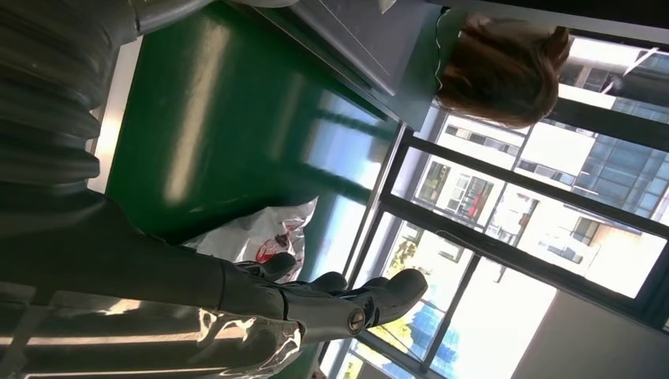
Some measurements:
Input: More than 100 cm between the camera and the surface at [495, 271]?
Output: yes
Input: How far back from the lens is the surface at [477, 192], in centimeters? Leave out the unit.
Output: 329.3
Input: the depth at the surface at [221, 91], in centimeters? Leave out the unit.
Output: 37.3
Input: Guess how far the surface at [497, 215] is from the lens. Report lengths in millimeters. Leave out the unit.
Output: 3222
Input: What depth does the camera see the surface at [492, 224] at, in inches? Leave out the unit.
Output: 127.4
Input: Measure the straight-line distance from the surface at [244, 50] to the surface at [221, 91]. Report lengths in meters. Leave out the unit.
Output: 0.052
